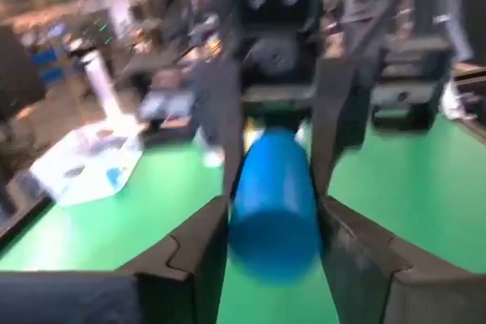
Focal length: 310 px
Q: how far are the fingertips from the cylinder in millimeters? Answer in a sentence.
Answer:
Distance is 22 millimeters.
